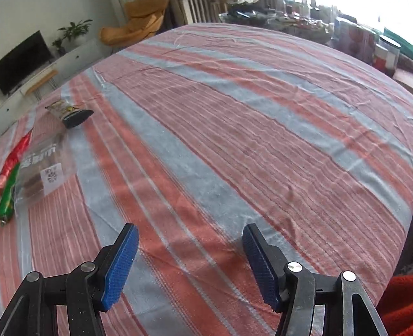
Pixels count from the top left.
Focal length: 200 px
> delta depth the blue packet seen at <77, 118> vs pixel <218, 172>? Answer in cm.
7.1 cm
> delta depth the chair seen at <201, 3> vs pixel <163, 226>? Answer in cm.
142.8 cm
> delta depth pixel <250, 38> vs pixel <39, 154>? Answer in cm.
18.4 cm
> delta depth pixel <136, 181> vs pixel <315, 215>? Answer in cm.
4.1 cm
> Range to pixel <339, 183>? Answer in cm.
13.4 cm
